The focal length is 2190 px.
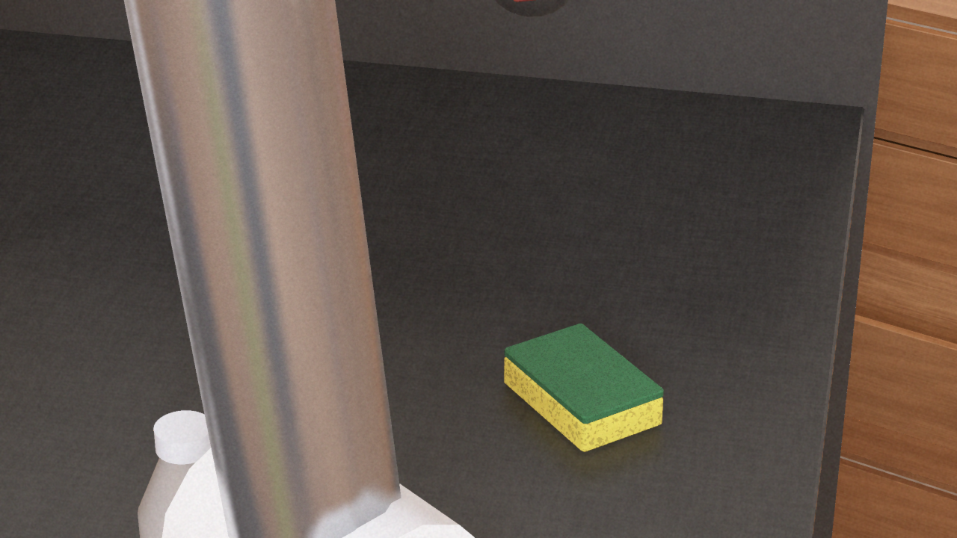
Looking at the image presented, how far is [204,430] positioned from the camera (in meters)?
1.125

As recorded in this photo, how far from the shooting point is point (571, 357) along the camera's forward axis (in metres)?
1.454

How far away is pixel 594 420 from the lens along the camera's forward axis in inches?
55.04

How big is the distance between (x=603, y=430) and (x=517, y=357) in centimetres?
8.5

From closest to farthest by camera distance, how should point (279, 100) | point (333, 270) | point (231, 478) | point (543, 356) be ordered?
point (279, 100) → point (333, 270) → point (231, 478) → point (543, 356)

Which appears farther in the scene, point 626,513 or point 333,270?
point 626,513

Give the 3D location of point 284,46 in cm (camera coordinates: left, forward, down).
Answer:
(7.1, 79.7, -8.1)

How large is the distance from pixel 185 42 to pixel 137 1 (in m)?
0.024

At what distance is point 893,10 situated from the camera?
2381mm

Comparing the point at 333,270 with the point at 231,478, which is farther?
the point at 231,478

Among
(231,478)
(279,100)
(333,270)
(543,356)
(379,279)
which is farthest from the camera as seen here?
(379,279)

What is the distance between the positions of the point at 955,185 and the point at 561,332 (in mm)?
1060

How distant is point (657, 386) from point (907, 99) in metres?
1.076

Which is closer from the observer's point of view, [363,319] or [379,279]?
[363,319]

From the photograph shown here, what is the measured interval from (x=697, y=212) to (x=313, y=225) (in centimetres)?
87.5

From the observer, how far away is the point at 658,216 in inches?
66.14

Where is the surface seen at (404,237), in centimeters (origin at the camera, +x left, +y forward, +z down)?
(5.6, 165.0, -2.3)

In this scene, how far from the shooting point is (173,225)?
85.7cm

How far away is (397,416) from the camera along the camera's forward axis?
4.738ft

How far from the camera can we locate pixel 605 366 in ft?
4.740

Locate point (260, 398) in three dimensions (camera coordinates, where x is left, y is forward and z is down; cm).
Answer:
(8.8, 88.2, 5.2)

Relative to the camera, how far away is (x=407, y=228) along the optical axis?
1.663m

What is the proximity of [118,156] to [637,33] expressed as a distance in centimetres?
44.7
